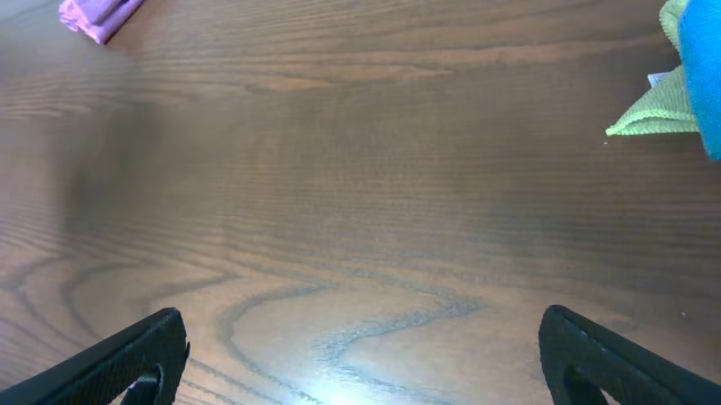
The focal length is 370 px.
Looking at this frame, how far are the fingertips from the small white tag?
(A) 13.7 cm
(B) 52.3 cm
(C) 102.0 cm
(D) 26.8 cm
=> D
